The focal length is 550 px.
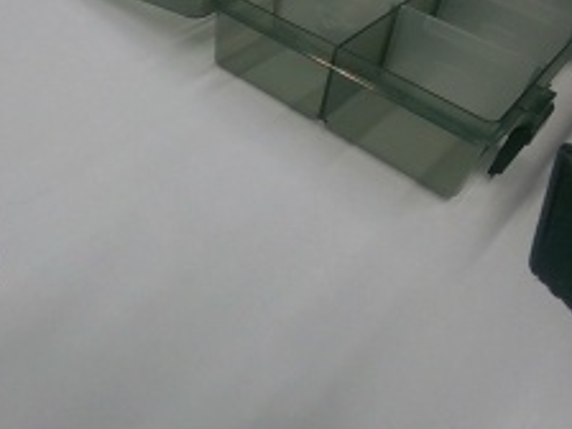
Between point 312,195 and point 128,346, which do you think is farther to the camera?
point 312,195

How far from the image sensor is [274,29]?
221 mm

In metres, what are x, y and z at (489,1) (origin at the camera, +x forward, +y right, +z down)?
(0.263, 0.093, -0.099)

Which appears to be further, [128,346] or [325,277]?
[325,277]

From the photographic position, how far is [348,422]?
16.1 cm

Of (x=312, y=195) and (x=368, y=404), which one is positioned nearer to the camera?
(x=368, y=404)

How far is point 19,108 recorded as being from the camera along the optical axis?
22.4 cm

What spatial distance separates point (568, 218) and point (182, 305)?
0.12m

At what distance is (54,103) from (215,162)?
0.08 meters

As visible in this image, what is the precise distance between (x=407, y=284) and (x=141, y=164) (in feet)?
0.35

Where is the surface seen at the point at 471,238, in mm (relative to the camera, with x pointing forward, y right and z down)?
(213, 67, 8)

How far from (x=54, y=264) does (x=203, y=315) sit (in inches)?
2.09

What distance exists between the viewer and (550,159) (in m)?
0.25

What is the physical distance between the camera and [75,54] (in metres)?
0.25

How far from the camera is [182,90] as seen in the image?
24.6 cm

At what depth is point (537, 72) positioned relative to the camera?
0.22 m

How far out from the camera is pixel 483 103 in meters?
0.24

